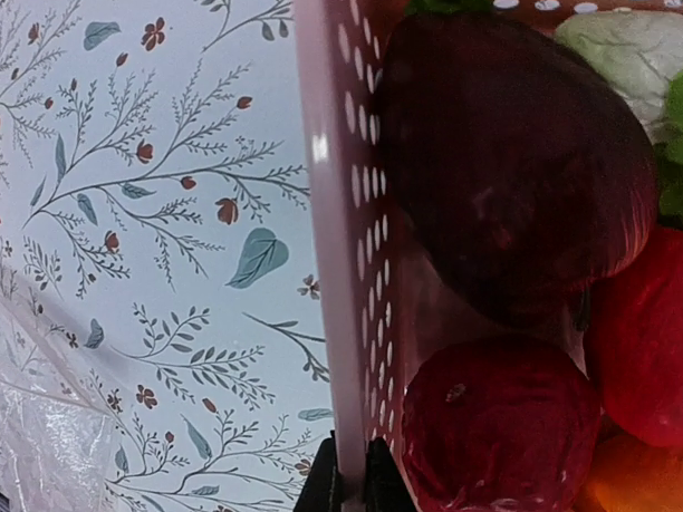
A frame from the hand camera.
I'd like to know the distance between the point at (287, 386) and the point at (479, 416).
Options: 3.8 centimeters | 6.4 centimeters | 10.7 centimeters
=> 10.7 centimeters
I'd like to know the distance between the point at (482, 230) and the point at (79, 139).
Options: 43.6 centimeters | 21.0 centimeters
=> 21.0 centimeters
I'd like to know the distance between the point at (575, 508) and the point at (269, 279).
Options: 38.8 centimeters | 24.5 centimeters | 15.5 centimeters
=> 15.5 centimeters
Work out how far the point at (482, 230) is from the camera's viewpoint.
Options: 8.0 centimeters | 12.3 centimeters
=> 8.0 centimeters
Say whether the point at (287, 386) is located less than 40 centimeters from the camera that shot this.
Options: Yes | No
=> Yes
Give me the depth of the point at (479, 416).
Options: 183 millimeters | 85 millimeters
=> 85 millimeters
